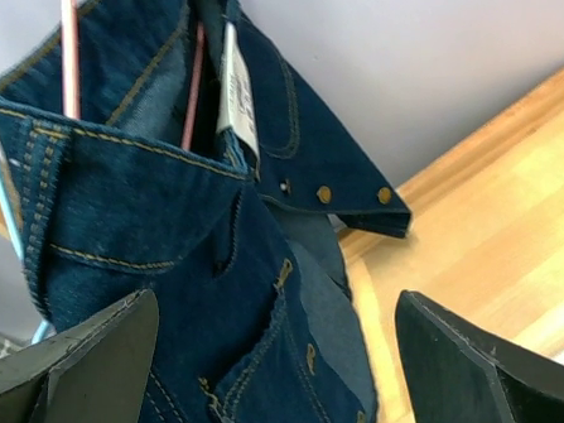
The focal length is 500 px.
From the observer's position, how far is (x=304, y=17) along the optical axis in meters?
0.50

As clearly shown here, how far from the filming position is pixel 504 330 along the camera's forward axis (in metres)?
0.49

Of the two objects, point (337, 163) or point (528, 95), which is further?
point (528, 95)

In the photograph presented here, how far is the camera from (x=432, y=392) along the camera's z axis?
0.11 meters

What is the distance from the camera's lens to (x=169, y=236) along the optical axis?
158 mm

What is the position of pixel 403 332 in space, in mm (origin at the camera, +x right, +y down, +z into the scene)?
(33, 33, 135)

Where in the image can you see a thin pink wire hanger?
(68, 18)

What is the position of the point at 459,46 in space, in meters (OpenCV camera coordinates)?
(0.198, -0.183, 0.558)

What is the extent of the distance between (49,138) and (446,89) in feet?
1.79

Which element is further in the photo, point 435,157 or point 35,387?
point 435,157

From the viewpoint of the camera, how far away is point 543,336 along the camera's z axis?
42.1 cm

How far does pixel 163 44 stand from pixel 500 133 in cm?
48.5

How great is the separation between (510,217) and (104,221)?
1.716ft

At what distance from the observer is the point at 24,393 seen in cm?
7.3

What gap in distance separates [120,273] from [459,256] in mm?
485

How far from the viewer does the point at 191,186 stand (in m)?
0.16

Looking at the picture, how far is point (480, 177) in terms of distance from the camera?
0.61m

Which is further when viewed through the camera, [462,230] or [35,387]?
[462,230]
